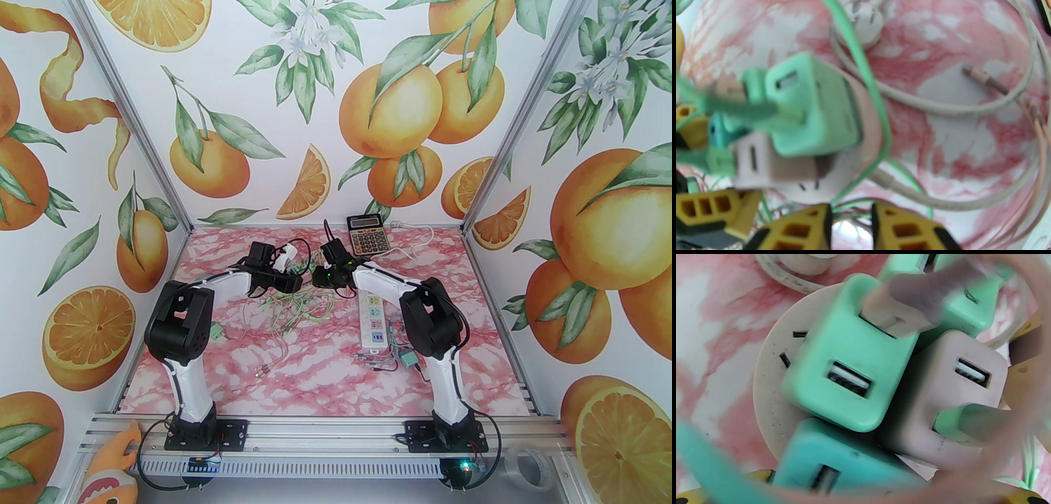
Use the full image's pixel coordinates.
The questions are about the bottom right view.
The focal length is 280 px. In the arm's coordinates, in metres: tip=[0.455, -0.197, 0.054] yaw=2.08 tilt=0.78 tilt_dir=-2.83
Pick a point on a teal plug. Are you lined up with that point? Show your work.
Teal plug: at (830, 460)
Going straight down, the gripper lands at: (840, 475)
Error right in the image ≈ -0.008 m
Error up in the image ≈ 0.009 m
Image right, in the arm's axes = (cos(yaw), sin(yaw)) = (cos(2.08), sin(2.08)) = (-0.487, 0.873)
Image up, in the arm's axes = (-sin(yaw), cos(yaw)) = (-0.873, -0.487)
Move = error right × image right + error up × image up = -0.008 × (-0.487, 0.873) + 0.009 × (-0.873, -0.487) = (-0.004, -0.011) m
Goal = tip + move = (0.455, -0.197) + (-0.004, -0.011) = (0.451, -0.208) m
Length of the move = √((-0.004)² + (-0.011)²) = 0.012 m
Lined up (within 0.02 m)? 0.012 < 0.02, so yes
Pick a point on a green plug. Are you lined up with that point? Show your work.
Green plug: at (842, 365)
Going straight down, the gripper lands at: (840, 475)
Error right in the image ≈ -0.005 m
Error up in the image ≈ 0.034 m
Image right, in the arm's axes = (cos(yaw), sin(yaw)) = (cos(2.08), sin(2.08)) = (-0.487, 0.873)
Image up, in the arm's axes = (-sin(yaw), cos(yaw)) = (-0.873, -0.487)
Move = error right × image right + error up × image up = -0.005 × (-0.487, 0.873) + 0.034 × (-0.873, -0.487) = (-0.027, -0.021) m
Goal = tip + move = (0.455, -0.197) + (-0.027, -0.021) = (0.428, -0.218) m
Length of the move = √((-0.027)² + (-0.021)²) = 0.034 m
Lined up (within 0.02 m)? 0.034 ≥ 0.02, so no
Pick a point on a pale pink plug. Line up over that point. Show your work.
Pale pink plug: at (962, 390)
Going straight down, the gripper lands at: (840, 475)
Error right in the image ≈ 0.029 m
Error up in the image ≈ 0.027 m
Image right, in the arm's axes = (cos(yaw), sin(yaw)) = (cos(2.08), sin(2.08)) = (-0.487, 0.873)
Image up, in the arm's axes = (-sin(yaw), cos(yaw)) = (-0.873, -0.487)
Move = error right × image right + error up × image up = 0.029 × (-0.487, 0.873) + 0.027 × (-0.873, -0.487) = (-0.038, 0.012) m
Goal = tip + move = (0.455, -0.197) + (-0.038, 0.012) = (0.417, -0.185) m
Length of the move = √((-0.038)² + 0.012²) = 0.040 m
Lined up to begin with (within 0.02 m)? 0.040 ≥ 0.02, so no
